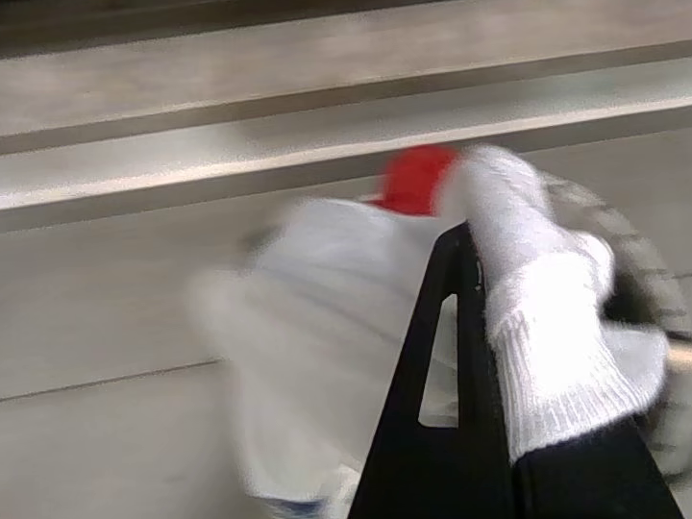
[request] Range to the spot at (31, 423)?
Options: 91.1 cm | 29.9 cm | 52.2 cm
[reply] 91.1 cm
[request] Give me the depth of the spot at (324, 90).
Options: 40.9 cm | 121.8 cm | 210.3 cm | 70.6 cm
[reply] 70.6 cm
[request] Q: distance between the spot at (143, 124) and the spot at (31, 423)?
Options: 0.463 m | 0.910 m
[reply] 0.463 m
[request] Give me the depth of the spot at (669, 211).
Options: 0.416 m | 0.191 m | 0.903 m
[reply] 0.903 m
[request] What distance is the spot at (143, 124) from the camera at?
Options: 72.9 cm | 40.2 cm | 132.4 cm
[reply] 72.9 cm
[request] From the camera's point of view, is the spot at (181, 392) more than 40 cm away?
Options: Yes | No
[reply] Yes
